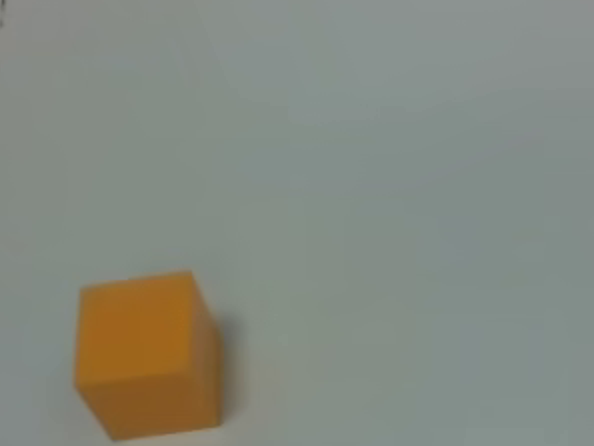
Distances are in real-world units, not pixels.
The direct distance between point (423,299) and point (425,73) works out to 10.4 cm.
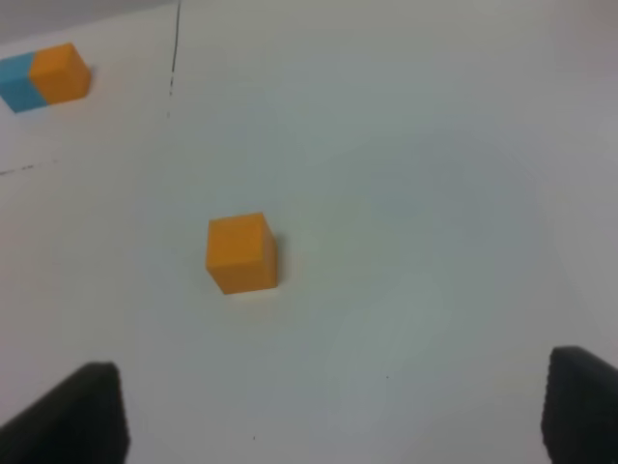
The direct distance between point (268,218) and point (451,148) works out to 13.8 cm.
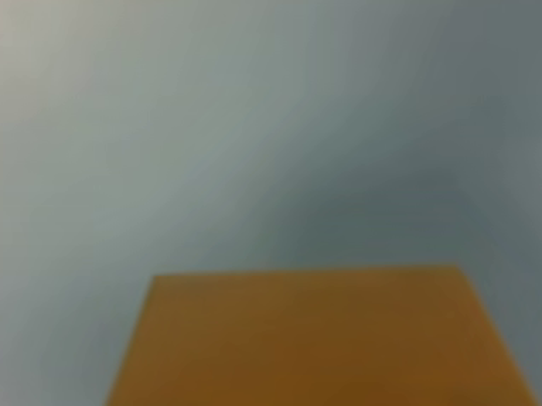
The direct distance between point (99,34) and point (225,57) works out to 2.4 cm.
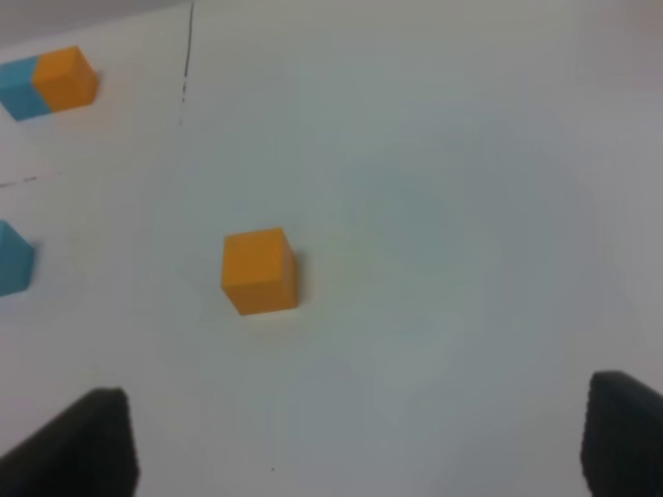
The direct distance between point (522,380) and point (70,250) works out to 29.8 cm.
